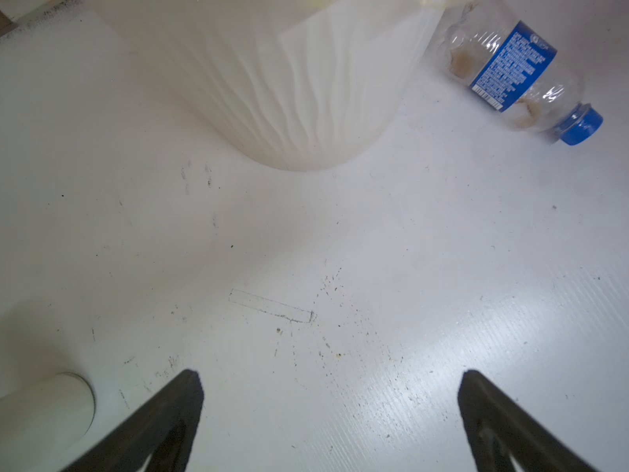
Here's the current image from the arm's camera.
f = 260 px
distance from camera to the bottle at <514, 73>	21cm
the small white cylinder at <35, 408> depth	23cm
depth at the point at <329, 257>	26cm
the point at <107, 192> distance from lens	29cm
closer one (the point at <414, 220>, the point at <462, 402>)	the point at <462, 402>
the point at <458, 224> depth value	25cm
